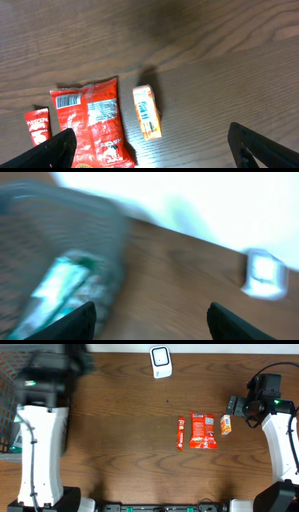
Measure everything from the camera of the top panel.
[request] How far is the orange box @ (147,118) from me, looking through this camera in centimeters?
[reply] Approximately 20.8 cm
[request] How long is the orange box @ (147,118) please in centimeters?
[reply] Approximately 7.6 cm
[request] In this picture, how far from the camera is the red pouch @ (91,123) in centimeters?
[reply] Approximately 23.3 cm
[request] Compute the norm of the vector from the red pouch @ (91,123) to the orange box @ (147,118). [centimeters]
[reply] Approximately 9.1 cm
[request] To grasp the orange box @ (147,118), what opening width is needed in centimeters?
[reply] Approximately 2.9 cm
